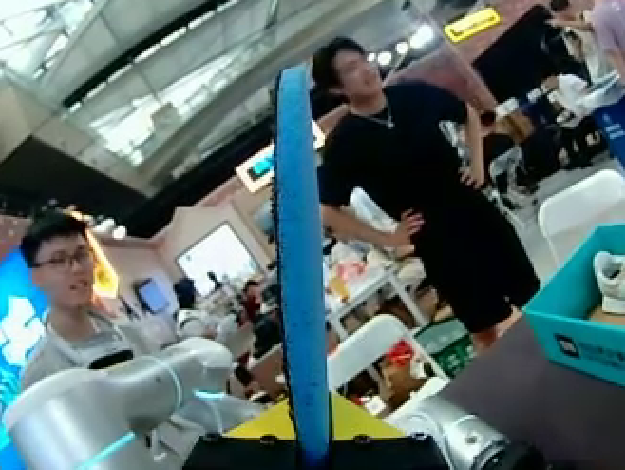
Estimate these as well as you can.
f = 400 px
Work out how far the surface at column 587, row 387 is from the camera's viewpoint. (Unit: meters)
0.56 metres
Work out how far the surface at column 217, row 118 is from the camera's viewpoint. (Unit: meters)
6.76 metres
Work out how far the surface at column 397, row 366 is from the camera's viewpoint. (Unit: meters)
2.39 metres
Work out how far the surface at column 536, row 181 is from the camera's viewpoint. (Unit: meters)
3.94 metres
Work out how far the surface at column 430, row 373 is from the camera's viewpoint. (Unit: meters)
2.02 metres
Work out how far the surface at column 56, row 59 is from the camera's viewpoint. (Unit: meters)
4.27 metres
